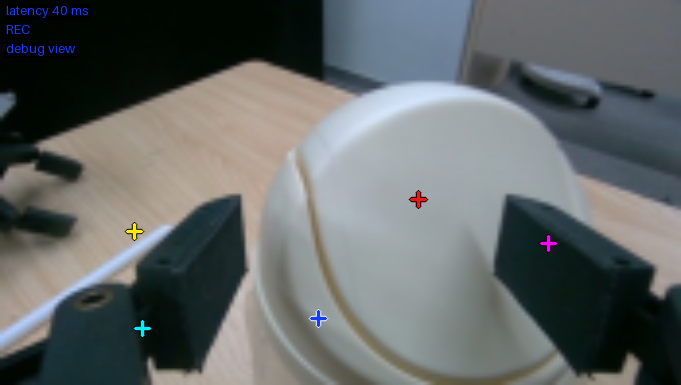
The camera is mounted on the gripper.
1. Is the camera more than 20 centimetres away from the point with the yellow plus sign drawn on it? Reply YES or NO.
YES
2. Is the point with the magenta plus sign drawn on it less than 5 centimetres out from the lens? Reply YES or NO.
NO
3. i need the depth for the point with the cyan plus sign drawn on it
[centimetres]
~6.1 centimetres
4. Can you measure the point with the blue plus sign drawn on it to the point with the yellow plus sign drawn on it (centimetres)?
~31.2 centimetres
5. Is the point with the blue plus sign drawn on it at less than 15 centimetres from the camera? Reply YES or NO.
YES
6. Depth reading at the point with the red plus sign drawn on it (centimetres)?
~10.9 centimetres
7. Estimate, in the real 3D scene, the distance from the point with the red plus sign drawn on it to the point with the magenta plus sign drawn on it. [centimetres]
~3.9 centimetres
